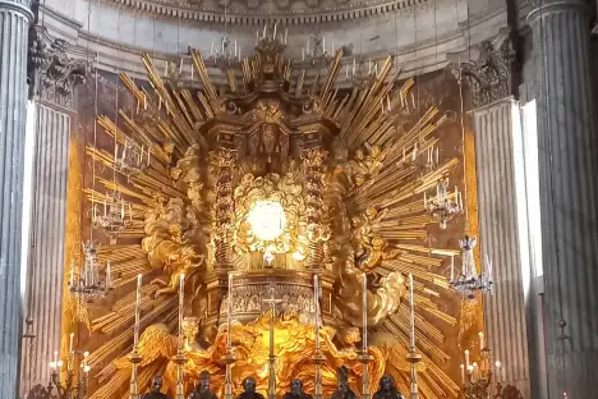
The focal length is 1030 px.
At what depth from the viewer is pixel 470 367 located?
1381 centimetres

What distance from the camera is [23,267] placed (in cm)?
1351

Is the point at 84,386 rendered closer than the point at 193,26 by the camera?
Yes

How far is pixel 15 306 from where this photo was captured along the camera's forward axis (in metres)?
11.4

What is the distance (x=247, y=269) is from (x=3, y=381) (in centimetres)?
473

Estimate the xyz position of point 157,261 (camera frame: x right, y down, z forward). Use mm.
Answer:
(-2109, 925, 15300)

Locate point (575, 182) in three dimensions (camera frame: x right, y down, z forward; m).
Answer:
(3.12, -0.19, 11.86)

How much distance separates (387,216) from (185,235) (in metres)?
3.08

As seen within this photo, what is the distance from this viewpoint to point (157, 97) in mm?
16175

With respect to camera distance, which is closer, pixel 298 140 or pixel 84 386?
pixel 84 386

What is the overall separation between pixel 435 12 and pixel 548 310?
20.0 ft

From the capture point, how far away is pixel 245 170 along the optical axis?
15.7 metres

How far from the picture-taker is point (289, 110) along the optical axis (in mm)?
16102

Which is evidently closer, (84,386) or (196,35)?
(84,386)

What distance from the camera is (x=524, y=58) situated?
1440 centimetres

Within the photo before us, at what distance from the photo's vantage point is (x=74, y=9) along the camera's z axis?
15401mm

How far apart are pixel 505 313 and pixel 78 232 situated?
6.04m

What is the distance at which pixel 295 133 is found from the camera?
15.9 m

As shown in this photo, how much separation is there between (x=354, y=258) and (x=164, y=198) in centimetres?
305

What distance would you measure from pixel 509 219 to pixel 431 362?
7.68ft

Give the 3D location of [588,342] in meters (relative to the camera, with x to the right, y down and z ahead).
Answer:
(3.09, 1.53, 11.15)
